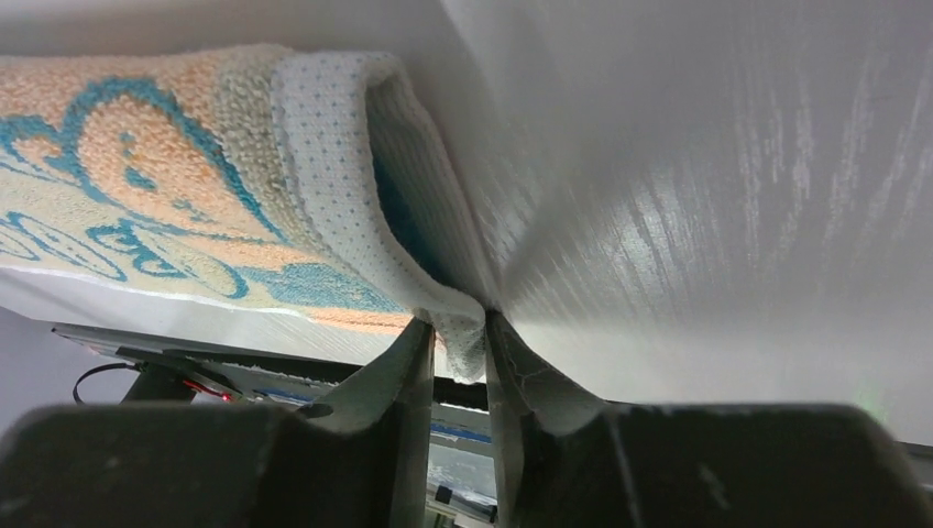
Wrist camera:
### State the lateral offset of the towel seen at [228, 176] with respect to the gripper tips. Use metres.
Left: 0.048 metres.

